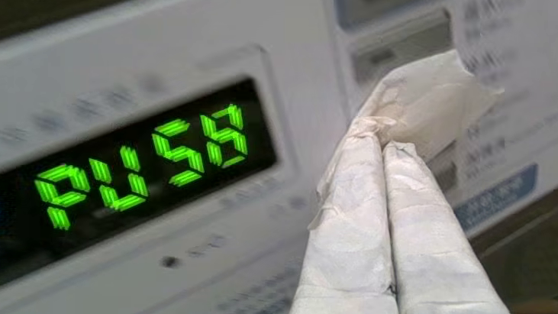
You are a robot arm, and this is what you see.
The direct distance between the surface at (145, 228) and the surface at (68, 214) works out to 1.6 cm.
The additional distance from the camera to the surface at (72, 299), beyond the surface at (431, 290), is 2.4 cm.
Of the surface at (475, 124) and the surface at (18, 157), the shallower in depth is the surface at (18, 157).
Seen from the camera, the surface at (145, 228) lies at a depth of 11.2 cm.
